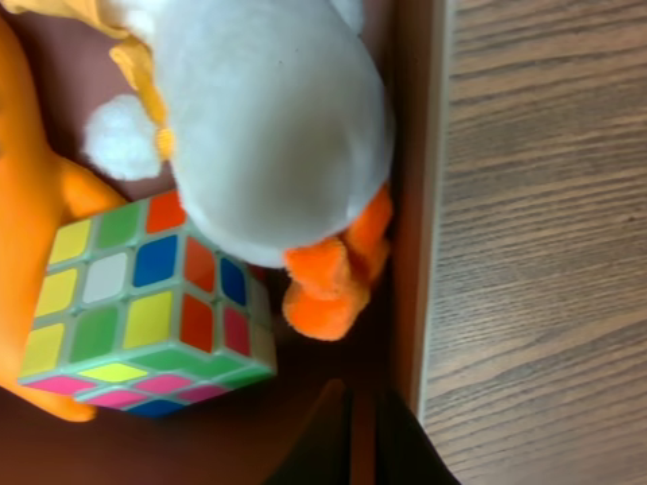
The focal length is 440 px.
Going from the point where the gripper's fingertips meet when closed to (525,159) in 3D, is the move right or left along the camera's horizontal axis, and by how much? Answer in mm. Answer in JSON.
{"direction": "right", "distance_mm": 76}

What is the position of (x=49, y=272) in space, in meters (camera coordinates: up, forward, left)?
(-0.010, 0.148, 0.088)

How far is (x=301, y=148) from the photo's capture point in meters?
0.113

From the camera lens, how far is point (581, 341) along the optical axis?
0.206 meters

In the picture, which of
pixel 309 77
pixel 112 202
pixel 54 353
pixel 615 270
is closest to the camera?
pixel 309 77

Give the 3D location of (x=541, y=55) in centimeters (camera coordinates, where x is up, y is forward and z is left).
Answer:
(7.2, 16.0, -8.3)

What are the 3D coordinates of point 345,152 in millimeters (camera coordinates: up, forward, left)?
(24, 115, -6)

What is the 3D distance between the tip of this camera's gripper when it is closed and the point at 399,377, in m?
0.055

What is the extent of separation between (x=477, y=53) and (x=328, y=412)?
145mm

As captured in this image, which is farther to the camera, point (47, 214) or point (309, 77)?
point (47, 214)

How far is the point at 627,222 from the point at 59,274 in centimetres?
22.2

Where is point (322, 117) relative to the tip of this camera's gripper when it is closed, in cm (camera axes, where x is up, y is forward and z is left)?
(6.6, 1.7, 0.8)

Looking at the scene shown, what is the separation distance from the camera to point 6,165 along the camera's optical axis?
0.436ft

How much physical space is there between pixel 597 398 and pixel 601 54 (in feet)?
0.562

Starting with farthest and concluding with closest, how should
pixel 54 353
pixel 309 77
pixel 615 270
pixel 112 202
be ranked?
pixel 615 270, pixel 112 202, pixel 54 353, pixel 309 77

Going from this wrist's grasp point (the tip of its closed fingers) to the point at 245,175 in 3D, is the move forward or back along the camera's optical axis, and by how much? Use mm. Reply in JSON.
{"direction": "forward", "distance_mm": 18}

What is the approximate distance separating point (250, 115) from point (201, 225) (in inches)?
1.25

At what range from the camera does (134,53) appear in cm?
12.6

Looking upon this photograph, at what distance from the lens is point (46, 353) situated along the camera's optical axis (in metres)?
0.135

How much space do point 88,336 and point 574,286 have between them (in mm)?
196

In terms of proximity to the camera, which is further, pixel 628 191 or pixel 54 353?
pixel 628 191

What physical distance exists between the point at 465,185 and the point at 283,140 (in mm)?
99

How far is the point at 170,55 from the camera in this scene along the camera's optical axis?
11.5 cm

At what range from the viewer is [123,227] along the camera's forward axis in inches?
5.81

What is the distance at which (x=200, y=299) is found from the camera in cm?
13.5

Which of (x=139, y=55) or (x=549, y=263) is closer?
(x=139, y=55)

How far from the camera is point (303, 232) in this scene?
0.391 feet
